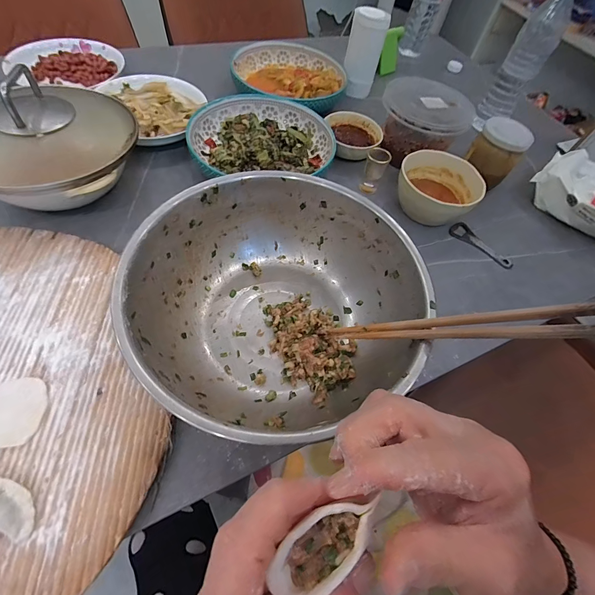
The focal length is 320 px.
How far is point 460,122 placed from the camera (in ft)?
1.672

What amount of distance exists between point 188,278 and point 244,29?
102.3 cm

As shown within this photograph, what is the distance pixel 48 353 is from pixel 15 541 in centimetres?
14.6

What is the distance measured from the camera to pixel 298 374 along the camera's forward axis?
327 mm

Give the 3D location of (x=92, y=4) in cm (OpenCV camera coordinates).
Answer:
(-52.1, -74.5, 80.8)

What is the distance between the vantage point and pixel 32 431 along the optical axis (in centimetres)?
26.6

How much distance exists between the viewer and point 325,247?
15.40 inches

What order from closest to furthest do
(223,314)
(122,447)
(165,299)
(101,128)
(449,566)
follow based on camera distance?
(449,566), (122,447), (165,299), (223,314), (101,128)

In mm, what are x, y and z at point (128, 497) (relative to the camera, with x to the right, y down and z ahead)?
(-134, 159, 252)

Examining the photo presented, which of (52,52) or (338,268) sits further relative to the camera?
(52,52)

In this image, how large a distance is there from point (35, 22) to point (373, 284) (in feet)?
3.613

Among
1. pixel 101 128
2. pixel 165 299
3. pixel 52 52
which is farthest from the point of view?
pixel 52 52

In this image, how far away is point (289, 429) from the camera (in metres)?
0.260

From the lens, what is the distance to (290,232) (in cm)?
39.3

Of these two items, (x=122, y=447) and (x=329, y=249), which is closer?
(x=122, y=447)

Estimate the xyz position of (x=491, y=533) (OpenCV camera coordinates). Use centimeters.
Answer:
(8.4, 10.2, 13.7)

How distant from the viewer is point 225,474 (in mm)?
281

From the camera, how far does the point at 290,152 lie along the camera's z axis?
477 mm

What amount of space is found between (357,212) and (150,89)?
1.509 feet

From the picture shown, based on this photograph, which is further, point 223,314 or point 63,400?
point 223,314

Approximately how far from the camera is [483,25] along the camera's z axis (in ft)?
4.803

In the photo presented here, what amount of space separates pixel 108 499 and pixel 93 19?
112.0 centimetres

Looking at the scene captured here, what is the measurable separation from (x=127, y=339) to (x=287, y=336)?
15.4 centimetres
